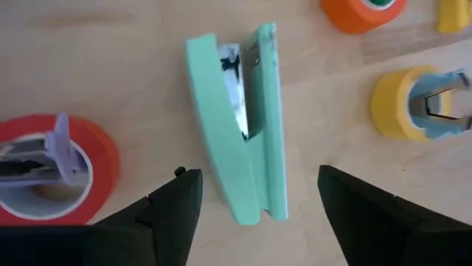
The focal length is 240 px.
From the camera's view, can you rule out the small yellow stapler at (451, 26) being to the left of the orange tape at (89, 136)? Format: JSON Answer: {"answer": "yes"}
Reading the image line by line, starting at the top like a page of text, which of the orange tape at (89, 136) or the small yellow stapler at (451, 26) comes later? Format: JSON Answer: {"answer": "the orange tape"}
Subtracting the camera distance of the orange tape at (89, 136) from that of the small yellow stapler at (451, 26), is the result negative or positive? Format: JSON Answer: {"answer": "positive"}
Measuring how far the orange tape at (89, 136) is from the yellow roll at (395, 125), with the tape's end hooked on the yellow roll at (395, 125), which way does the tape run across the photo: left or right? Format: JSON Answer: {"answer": "left"}
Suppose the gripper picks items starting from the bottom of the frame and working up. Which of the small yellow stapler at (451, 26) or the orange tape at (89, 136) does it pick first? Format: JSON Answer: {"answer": "the orange tape"}
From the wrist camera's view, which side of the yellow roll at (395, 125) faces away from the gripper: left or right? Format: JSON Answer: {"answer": "right"}
